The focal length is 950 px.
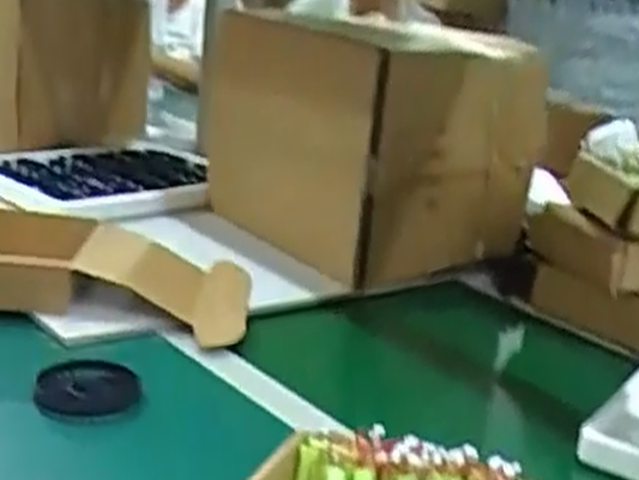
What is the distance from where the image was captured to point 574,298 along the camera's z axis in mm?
1074

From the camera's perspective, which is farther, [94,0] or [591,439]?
[94,0]

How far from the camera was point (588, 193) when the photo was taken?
1.162m

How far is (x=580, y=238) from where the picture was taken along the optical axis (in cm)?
104.6

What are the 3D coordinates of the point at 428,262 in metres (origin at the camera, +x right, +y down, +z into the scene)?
(0.134, 0.027, 1.164)

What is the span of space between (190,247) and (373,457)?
23.66 inches

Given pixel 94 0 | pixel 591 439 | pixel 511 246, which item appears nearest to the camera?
pixel 591 439

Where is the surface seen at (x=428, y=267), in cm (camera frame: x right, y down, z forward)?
(13.4, 3.3, 116.8)

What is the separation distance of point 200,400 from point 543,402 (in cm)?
41.5

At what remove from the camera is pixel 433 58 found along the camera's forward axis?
1031 millimetres

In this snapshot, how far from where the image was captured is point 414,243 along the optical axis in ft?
3.728

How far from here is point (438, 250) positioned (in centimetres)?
115.7

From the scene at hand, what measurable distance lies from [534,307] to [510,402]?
0.142m

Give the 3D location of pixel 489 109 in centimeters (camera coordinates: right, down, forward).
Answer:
(20.2, -15.4, 113.1)

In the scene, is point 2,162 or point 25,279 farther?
point 2,162

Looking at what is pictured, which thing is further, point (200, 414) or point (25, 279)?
point (25, 279)

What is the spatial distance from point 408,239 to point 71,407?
504mm

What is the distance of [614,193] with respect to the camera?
115.1cm

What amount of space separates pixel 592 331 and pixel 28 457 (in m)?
0.635

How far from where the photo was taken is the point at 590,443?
76.2 cm

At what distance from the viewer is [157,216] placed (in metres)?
1.239

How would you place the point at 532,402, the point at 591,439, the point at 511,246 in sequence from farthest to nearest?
1. the point at 511,246
2. the point at 532,402
3. the point at 591,439

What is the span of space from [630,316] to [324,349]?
1.096 feet
